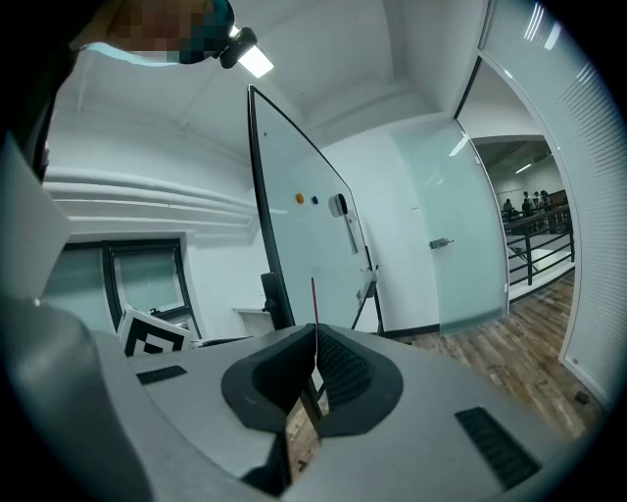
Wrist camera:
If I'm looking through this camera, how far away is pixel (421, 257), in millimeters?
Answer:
1341 millimeters
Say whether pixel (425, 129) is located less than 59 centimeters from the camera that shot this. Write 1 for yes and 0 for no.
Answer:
0
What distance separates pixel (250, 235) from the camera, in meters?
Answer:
2.363 meters
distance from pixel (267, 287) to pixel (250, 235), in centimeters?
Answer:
236.3 centimeters
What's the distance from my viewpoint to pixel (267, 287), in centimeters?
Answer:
25.4 centimeters
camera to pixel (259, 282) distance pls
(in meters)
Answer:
2.335 meters
